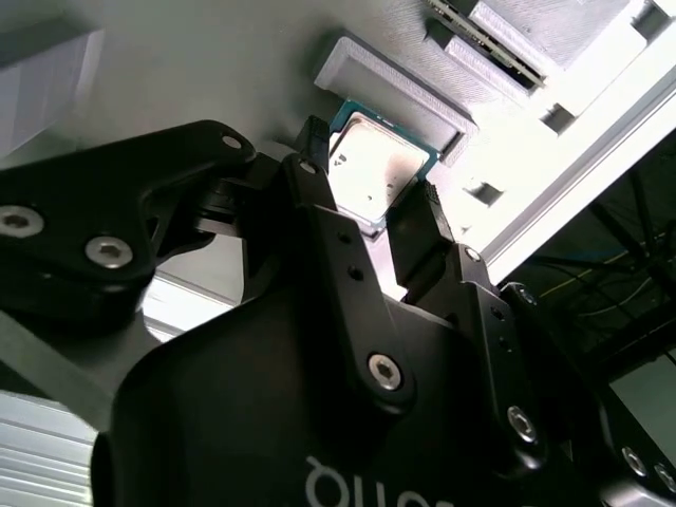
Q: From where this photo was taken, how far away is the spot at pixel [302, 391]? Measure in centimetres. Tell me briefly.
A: The spot at pixel [302, 391] has a depth from the camera of 6.7cm.
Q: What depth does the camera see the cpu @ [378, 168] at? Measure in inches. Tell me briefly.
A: The cpu @ [378, 168] is at a depth of 5.9in.
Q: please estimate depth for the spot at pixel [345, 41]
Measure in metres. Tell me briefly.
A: In camera coordinates, the spot at pixel [345, 41] has a depth of 0.131m.
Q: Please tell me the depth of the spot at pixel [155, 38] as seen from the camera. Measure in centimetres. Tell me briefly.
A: The spot at pixel [155, 38] is at a depth of 13.9cm.
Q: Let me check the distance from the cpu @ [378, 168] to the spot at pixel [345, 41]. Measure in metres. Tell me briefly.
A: The cpu @ [378, 168] and the spot at pixel [345, 41] are 0.043m apart.
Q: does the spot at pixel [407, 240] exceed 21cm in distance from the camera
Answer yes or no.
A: No
